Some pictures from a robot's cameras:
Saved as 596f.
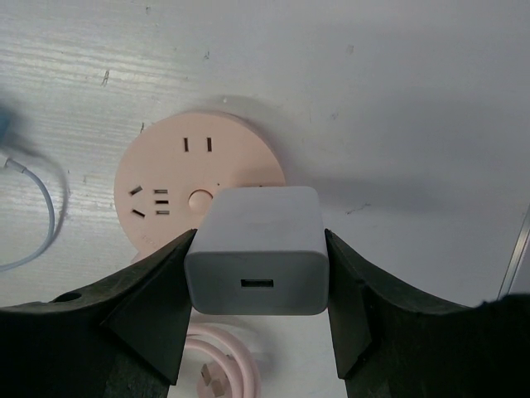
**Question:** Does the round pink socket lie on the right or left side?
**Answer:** left

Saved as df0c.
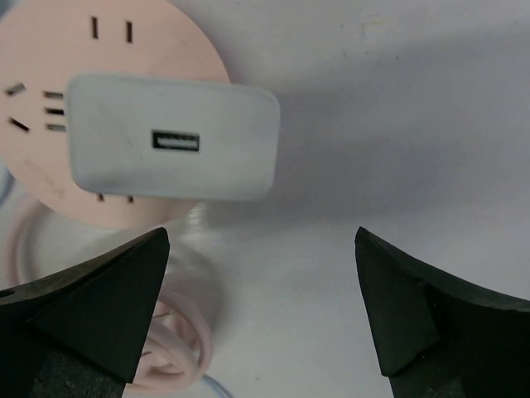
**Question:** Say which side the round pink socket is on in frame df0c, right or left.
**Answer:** left

